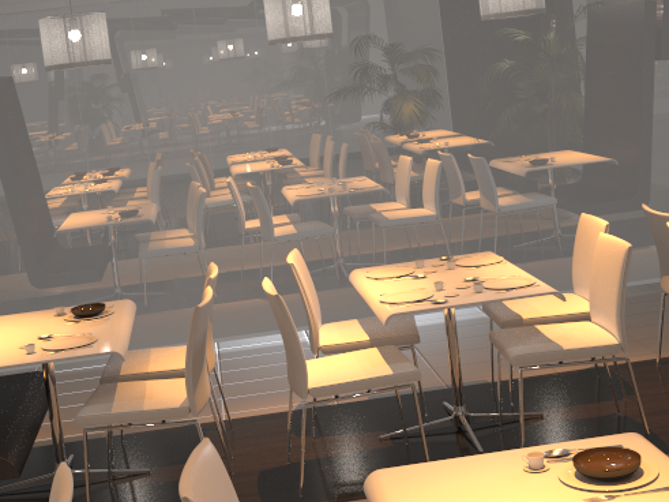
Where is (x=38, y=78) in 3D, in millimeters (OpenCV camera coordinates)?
(-1885, -1097, 7567)

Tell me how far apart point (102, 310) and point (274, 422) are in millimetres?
1103

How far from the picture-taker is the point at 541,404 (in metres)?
6.08

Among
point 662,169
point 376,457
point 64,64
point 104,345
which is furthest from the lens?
point 662,169

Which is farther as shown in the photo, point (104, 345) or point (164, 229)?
point (164, 229)

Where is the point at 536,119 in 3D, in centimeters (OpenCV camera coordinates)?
(134, -88, 800)

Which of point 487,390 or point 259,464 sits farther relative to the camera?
point 487,390

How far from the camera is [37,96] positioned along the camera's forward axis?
7.58 metres

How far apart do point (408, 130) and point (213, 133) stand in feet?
4.20

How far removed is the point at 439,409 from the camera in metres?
6.17

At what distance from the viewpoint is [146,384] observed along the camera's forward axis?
5454 millimetres

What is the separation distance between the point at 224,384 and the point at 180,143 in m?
1.62

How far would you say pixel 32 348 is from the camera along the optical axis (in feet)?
16.9

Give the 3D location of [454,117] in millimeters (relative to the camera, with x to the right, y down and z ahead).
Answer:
(790, -878, 7929)

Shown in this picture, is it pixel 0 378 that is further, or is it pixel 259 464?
pixel 0 378

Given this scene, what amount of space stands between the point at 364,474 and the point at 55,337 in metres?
1.50

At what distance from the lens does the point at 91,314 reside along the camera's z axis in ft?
18.9

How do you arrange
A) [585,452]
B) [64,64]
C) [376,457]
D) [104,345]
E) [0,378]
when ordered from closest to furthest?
[585,452], [104,345], [376,457], [0,378], [64,64]

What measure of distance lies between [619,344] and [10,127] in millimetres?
4188

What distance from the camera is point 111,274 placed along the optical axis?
7.81 m

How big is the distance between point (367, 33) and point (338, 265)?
1.53 metres

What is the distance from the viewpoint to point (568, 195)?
319 inches

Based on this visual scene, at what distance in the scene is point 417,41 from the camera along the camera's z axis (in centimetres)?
782
